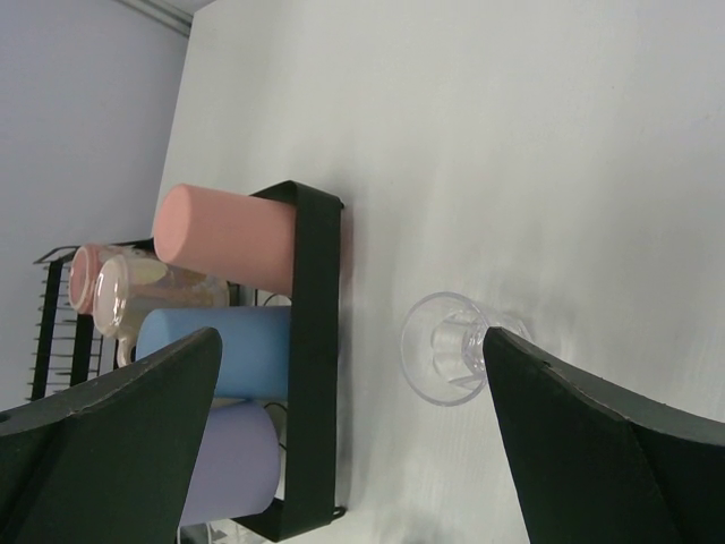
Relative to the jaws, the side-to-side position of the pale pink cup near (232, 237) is 9 centimeters to the left.
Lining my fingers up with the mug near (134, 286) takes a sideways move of 22 centimeters to the left.
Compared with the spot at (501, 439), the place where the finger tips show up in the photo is higher.
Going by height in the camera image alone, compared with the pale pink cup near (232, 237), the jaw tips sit lower.
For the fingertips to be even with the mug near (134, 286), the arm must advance 19 centimeters.
